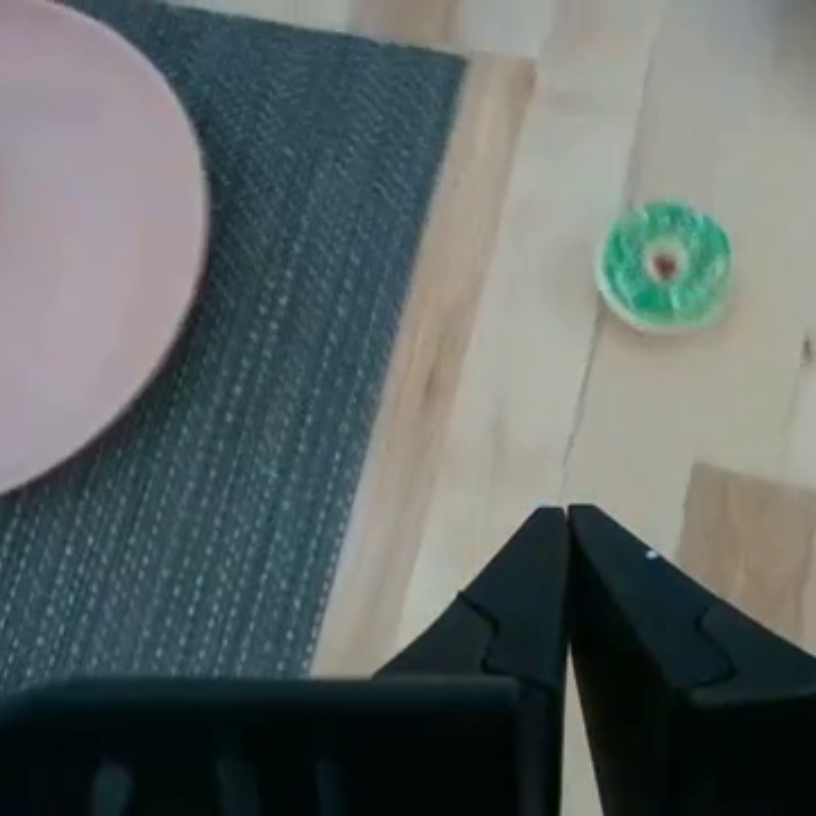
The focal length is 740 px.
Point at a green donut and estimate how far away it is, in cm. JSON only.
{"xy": [667, 284], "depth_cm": 25.5}
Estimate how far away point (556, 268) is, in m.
0.275
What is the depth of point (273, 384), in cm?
26.9
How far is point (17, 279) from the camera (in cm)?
27.3
